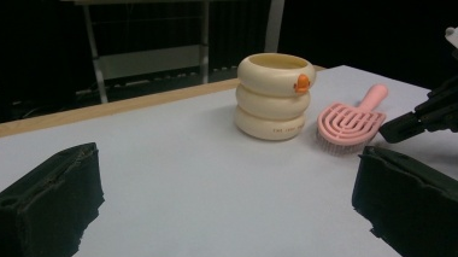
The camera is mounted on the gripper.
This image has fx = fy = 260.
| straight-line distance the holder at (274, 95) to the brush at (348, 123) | 115 millimetres. |
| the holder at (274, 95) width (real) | 98 millimetres. |
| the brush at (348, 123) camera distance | 352 millimetres. |
